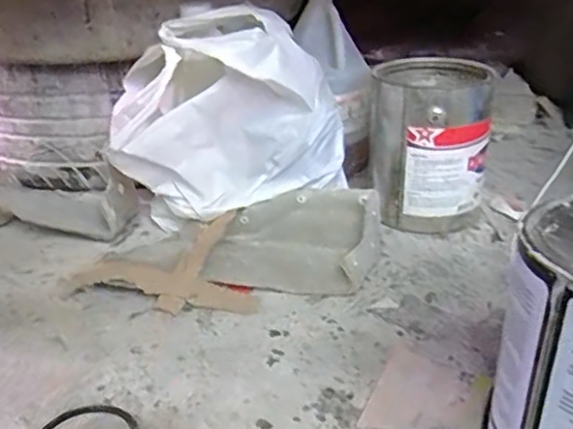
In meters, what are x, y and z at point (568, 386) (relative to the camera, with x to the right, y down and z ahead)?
(0.175, 0.107, 0.364)

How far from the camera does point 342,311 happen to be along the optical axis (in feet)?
2.16

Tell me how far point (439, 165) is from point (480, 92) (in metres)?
0.10

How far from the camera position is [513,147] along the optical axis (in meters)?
1.06

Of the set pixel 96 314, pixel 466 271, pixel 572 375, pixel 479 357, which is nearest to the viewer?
pixel 572 375

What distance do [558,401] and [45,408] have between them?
43.0 centimetres

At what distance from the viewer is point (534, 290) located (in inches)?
14.69

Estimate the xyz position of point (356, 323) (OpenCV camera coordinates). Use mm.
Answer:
(76, 119, 640)

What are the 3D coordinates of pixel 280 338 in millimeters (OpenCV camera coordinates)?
(-6, 132, 622)

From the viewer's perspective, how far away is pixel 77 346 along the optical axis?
2.037 feet

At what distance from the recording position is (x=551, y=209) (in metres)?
0.43

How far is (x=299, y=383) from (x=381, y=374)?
0.264 ft

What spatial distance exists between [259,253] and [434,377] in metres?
0.28

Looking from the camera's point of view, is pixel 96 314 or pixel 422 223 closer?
pixel 96 314

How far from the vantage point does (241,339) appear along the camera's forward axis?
627mm

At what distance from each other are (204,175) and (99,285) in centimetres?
20.1

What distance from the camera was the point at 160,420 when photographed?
0.53 m

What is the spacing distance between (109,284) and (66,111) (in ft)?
1.06

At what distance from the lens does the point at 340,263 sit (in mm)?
697

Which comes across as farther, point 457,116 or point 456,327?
point 457,116

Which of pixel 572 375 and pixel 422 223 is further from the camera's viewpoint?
pixel 422 223

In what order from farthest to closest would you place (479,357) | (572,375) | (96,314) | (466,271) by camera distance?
1. (466,271)
2. (96,314)
3. (479,357)
4. (572,375)

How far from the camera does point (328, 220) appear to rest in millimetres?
755
